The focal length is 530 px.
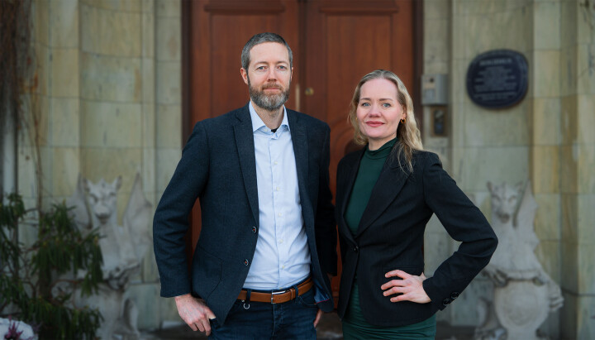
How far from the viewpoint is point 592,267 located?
12.8 feet

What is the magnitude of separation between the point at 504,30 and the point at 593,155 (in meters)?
1.22

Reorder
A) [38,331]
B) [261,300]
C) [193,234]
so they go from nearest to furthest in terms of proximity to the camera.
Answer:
[261,300] < [38,331] < [193,234]

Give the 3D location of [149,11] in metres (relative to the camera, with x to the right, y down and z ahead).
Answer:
(-1.23, -1.31, 4.37)

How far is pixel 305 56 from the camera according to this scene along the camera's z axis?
448cm

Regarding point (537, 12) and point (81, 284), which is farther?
point (537, 12)

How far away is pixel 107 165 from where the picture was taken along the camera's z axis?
4293 mm

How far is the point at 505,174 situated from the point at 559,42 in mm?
1114

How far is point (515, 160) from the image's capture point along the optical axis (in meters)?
4.32

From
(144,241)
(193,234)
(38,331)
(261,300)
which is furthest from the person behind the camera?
(193,234)

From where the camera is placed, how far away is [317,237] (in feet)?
7.52

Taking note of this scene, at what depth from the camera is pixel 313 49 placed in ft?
14.7

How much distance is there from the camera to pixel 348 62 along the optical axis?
4496mm

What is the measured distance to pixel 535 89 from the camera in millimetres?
4129

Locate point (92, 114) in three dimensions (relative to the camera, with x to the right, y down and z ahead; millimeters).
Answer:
(-1650, -447, 4246)

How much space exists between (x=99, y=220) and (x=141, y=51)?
1.58m

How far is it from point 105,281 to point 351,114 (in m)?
2.14

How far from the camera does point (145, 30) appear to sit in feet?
14.3

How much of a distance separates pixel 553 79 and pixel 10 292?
4.12 meters

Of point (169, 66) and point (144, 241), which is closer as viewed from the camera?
point (144, 241)

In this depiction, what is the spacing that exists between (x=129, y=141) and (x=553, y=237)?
11.5 feet

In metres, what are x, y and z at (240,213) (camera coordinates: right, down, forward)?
(-0.21, 0.16, 1.99)

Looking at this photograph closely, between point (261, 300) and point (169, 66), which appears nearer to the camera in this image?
point (261, 300)
